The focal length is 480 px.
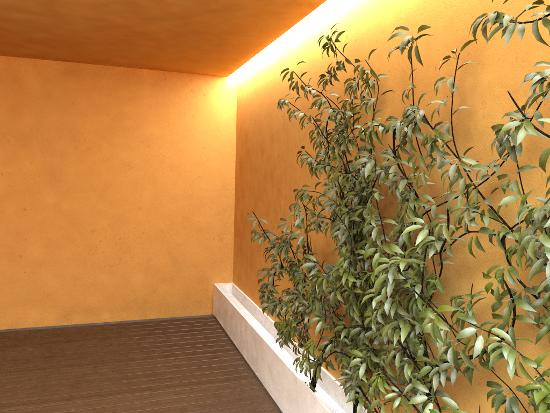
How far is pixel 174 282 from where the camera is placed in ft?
19.4

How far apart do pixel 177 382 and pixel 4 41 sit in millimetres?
3552

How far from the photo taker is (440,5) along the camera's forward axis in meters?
2.29

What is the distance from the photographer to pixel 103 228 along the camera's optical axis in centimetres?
559

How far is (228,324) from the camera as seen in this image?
209 inches

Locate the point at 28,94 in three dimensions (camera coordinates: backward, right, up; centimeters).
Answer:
(-523, -271, 122)

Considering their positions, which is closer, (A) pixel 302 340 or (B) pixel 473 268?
(B) pixel 473 268

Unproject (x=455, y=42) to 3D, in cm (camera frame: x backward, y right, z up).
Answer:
(-220, 83, 75)

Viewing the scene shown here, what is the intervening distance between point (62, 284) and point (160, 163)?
179cm

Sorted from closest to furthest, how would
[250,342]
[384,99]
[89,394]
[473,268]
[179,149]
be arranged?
[473,268] → [384,99] → [89,394] → [250,342] → [179,149]

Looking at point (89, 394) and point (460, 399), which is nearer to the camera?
point (460, 399)

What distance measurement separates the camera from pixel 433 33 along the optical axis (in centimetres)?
234

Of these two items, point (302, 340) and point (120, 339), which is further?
point (120, 339)

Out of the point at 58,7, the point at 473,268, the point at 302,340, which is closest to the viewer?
the point at 473,268

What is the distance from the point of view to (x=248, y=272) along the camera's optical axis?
5444 mm

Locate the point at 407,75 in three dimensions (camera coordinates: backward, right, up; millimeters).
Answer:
(-2548, 708, 702)

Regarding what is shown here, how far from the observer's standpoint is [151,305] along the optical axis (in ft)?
19.2

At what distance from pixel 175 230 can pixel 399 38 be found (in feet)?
13.0

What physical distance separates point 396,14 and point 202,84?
3.58 metres

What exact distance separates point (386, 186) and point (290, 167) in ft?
5.14

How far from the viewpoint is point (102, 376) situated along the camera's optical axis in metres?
4.18

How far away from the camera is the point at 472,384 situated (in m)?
2.08

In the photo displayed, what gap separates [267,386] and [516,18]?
3.40 metres
